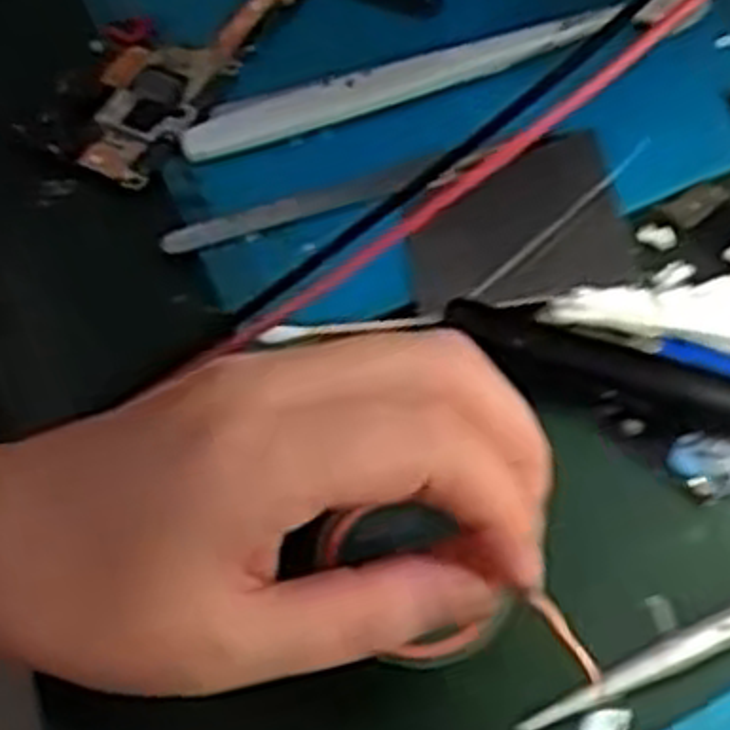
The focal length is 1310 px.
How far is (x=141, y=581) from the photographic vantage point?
0.939 feet

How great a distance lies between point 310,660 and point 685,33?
0.882 feet

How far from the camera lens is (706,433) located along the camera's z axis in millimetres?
361

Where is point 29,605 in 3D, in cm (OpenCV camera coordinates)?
(-7.3, 5.3, 29.8)

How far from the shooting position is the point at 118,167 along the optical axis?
435 millimetres

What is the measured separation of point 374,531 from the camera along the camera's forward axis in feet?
1.009

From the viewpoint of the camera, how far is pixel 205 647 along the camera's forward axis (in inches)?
11.45

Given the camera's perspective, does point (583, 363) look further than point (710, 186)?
No

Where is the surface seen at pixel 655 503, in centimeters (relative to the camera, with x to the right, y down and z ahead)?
(8.2, 3.9, 36.9)

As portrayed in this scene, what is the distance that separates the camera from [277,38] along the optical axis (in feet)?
1.542

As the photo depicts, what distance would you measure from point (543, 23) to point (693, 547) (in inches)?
7.22

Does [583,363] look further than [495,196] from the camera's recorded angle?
No

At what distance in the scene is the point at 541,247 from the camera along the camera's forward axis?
38.9cm

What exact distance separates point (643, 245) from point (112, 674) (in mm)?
205

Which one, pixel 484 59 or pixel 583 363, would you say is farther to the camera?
pixel 484 59

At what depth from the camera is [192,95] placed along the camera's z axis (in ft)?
1.483

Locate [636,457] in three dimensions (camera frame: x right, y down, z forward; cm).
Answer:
(7.7, 2.6, 36.8)

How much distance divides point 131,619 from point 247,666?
0.090ft

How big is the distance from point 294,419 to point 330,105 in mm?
184

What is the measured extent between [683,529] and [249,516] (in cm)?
14.4

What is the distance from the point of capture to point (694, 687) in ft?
1.072
